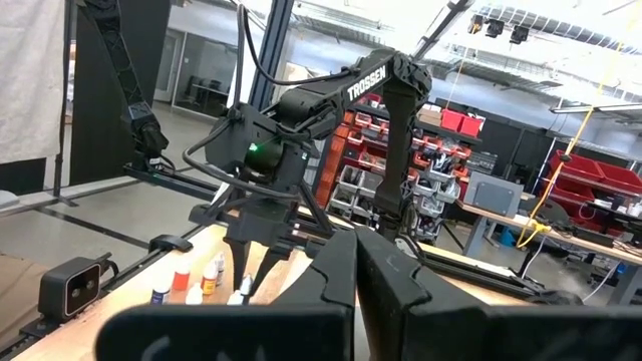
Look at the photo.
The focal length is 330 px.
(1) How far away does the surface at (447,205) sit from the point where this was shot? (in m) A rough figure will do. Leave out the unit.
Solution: 2.33
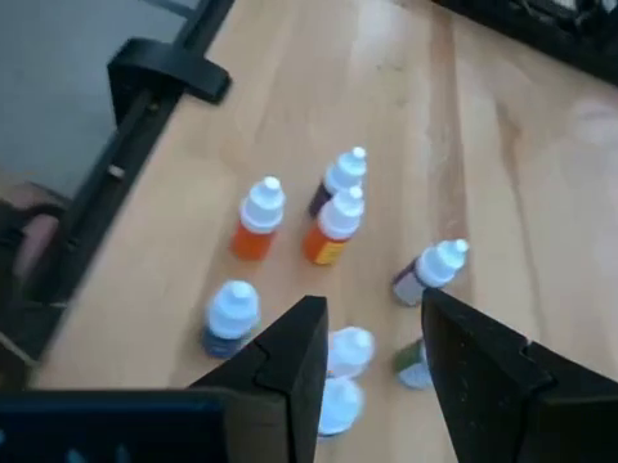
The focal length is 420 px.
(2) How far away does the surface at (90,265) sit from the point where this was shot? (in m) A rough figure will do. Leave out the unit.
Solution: 0.18
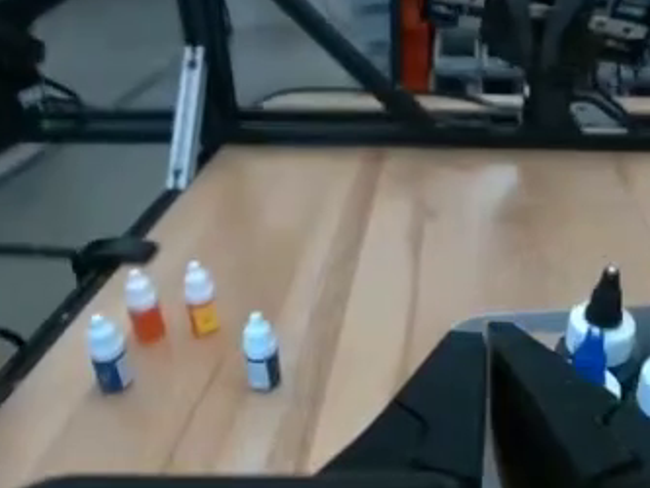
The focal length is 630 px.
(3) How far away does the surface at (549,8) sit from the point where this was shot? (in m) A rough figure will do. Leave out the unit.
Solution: 0.44
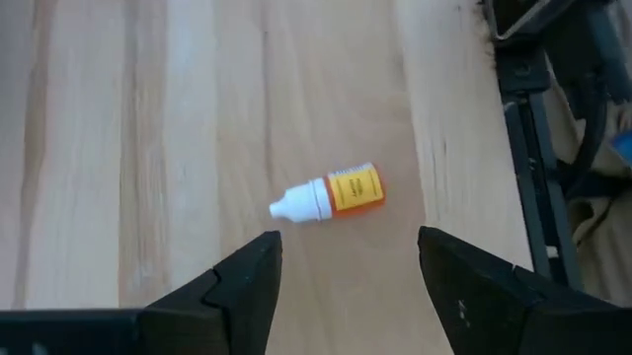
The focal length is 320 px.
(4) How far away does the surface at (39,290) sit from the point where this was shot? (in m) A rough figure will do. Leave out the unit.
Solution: 0.14
